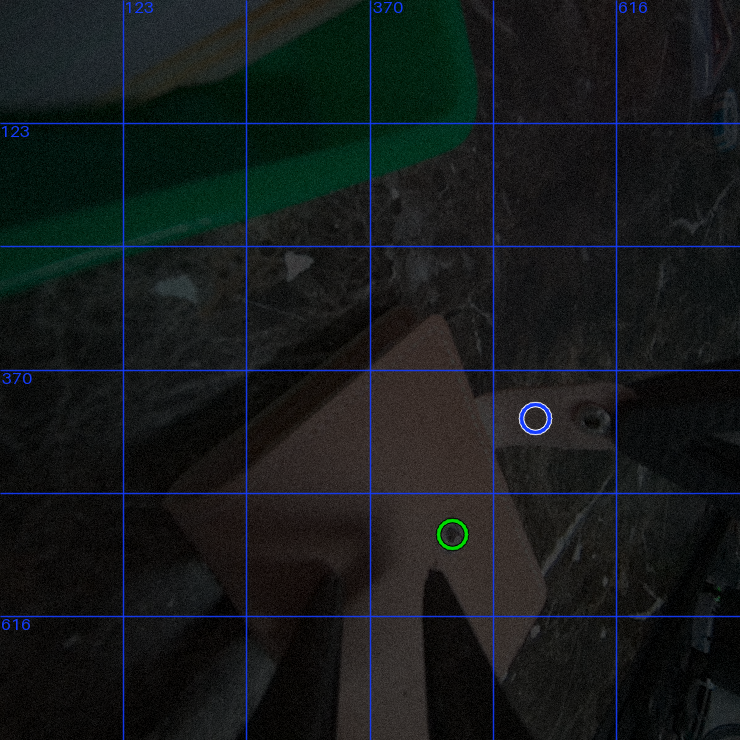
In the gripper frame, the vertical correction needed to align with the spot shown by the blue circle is 13 millimetres up.
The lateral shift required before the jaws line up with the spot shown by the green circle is 22 millimetres to the right.
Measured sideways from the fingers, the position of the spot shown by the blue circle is 51 millimetres to the right.
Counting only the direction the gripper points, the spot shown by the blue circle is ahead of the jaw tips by 47 millimetres.
